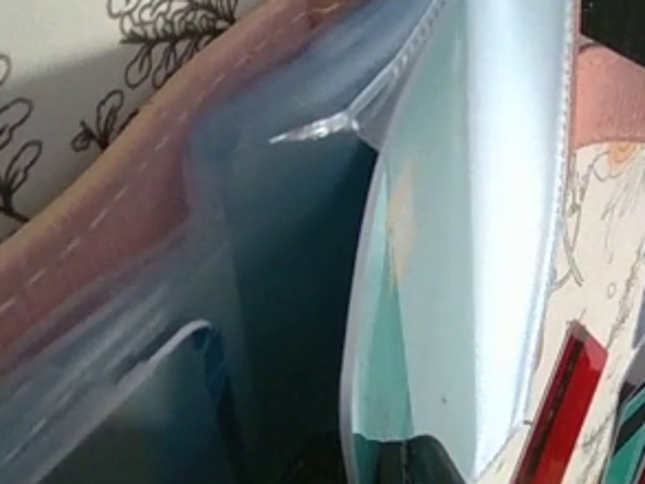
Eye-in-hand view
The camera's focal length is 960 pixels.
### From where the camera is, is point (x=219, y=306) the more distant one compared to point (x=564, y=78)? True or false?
false

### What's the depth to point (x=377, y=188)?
Around 0.093 m.

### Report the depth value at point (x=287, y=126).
Estimated at 0.079 m.

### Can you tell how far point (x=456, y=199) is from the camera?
Depth: 0.116 m.

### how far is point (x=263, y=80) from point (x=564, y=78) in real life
Roughly 0.063 m.

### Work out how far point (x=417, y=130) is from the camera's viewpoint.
It's 0.100 m away.

